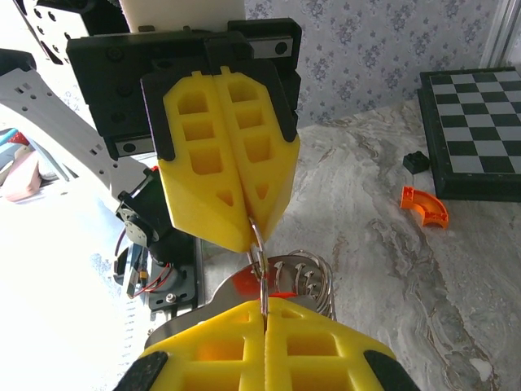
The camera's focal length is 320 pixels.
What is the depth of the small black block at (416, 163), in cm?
57.6
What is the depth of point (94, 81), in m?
0.13
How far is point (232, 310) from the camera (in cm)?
8.3
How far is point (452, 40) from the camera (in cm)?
70.5
